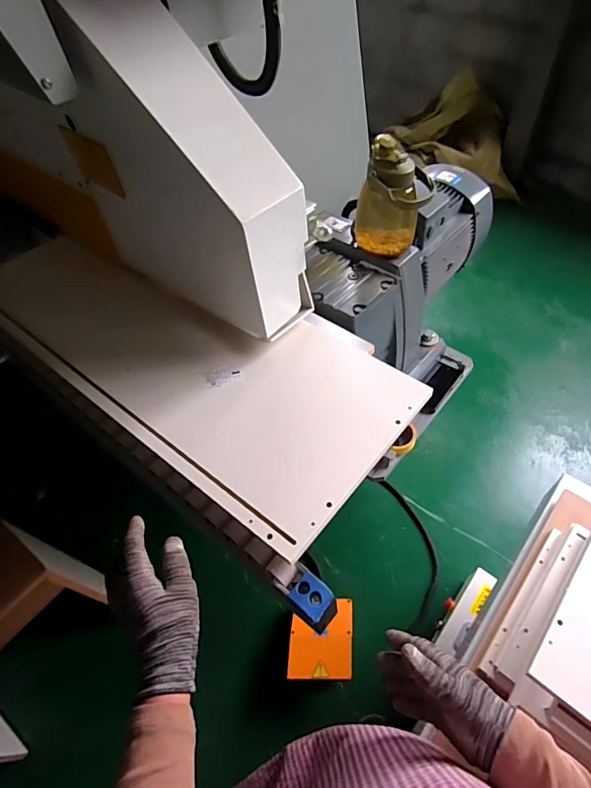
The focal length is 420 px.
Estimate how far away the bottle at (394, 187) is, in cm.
80.7
